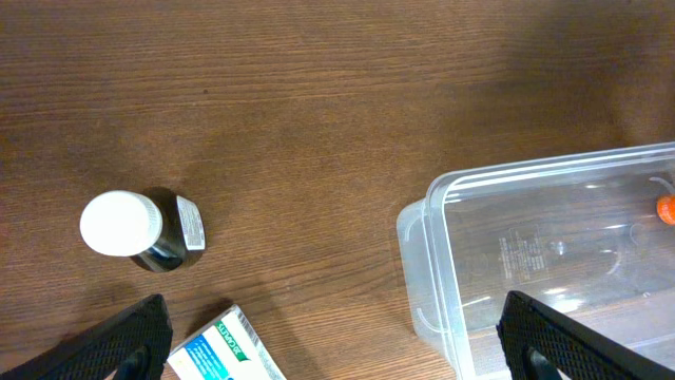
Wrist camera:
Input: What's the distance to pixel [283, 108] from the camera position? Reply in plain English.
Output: Pixel [283, 108] has a depth from the camera of 29.1 centimetres.
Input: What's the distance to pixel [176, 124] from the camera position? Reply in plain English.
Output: Pixel [176, 124] has a depth from the camera of 27.5 centimetres.
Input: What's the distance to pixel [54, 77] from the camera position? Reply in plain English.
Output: Pixel [54, 77] has a depth from the camera of 26.7 centimetres.
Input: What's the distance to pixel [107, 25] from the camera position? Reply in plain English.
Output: Pixel [107, 25] has a depth from the camera of 28.1 centimetres.
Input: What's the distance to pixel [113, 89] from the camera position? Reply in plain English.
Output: Pixel [113, 89] has a depth from the camera of 27.3 centimetres.
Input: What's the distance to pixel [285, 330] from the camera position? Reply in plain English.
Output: Pixel [285, 330] has a depth from the camera of 26.2 centimetres.
